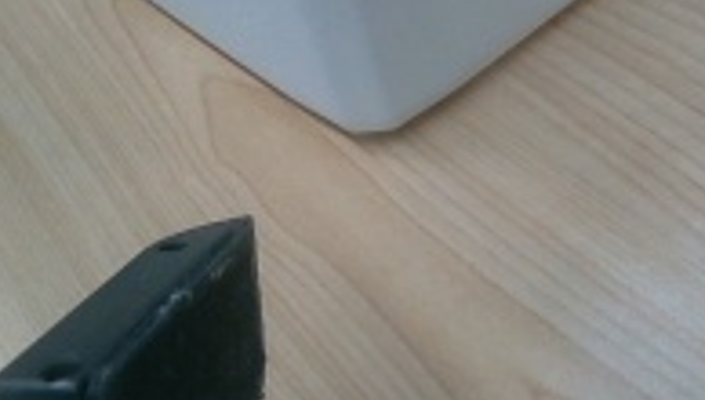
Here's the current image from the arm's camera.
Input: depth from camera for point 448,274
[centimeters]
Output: 15.9 centimeters
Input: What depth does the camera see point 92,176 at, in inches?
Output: 8.1 inches
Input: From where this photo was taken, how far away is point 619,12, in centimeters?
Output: 19.8 centimeters
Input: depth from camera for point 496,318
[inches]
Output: 5.9 inches
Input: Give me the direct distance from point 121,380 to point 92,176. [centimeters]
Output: 14.2 centimeters
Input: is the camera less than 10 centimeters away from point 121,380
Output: yes
